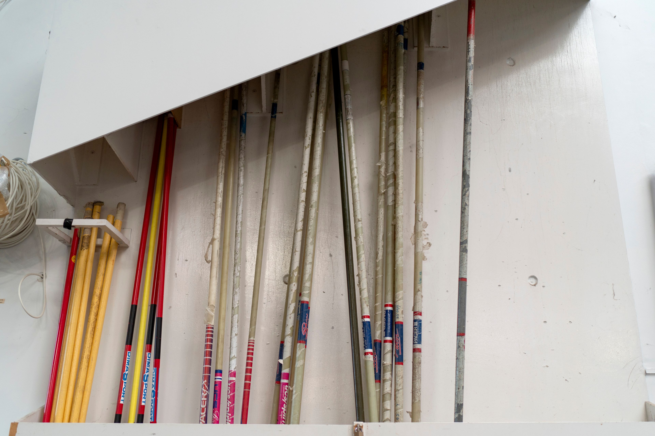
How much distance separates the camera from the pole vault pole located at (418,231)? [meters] 3.93 m
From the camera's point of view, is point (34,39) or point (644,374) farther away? point (34,39)
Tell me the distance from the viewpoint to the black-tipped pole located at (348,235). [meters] 3.86 m
